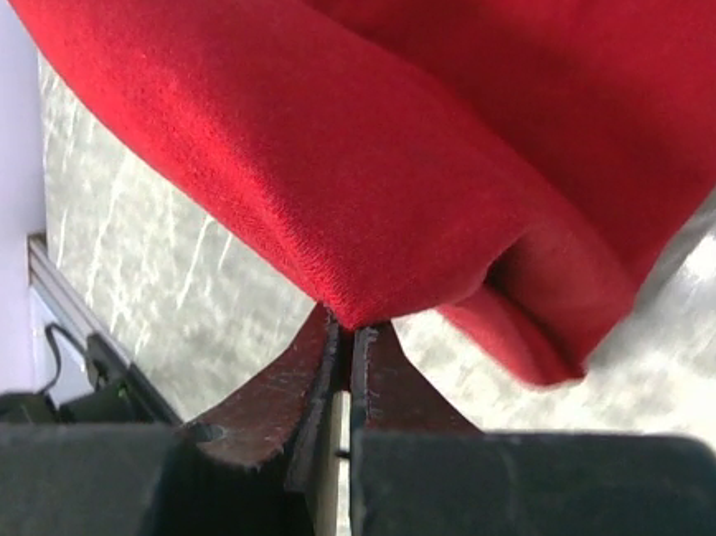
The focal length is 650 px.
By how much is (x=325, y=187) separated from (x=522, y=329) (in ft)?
0.424

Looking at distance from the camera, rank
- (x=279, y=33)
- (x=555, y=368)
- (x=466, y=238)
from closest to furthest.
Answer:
1. (x=466, y=238)
2. (x=279, y=33)
3. (x=555, y=368)

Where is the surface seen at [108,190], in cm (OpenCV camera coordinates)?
(-23.5, -7.3, 61.1)

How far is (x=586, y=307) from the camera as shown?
0.779 feet

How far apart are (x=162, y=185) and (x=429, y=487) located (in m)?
0.529

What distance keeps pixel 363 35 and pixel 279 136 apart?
17.6 cm

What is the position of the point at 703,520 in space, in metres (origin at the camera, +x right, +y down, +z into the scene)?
(0.016, 0.012, 0.031)

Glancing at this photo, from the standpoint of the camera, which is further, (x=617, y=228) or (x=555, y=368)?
(x=555, y=368)

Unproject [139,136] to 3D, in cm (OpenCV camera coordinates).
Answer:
(-5.5, -3.3, 16.3)

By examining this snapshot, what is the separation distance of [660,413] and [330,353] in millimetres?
205

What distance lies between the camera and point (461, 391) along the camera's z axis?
1.115 ft

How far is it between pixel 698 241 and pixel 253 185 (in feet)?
0.569

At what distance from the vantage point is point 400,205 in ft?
0.483

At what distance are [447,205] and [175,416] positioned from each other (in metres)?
0.523

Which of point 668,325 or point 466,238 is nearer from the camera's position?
point 466,238

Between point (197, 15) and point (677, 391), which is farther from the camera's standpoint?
point (677, 391)

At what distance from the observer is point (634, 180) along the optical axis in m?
0.233

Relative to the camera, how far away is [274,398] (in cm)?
8.7

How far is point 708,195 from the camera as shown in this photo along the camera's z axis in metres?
0.221

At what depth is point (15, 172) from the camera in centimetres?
76.8

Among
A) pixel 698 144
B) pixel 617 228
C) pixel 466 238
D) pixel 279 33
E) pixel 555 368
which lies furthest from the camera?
pixel 555 368

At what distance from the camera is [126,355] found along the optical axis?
2.223ft

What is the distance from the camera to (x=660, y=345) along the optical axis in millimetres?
253
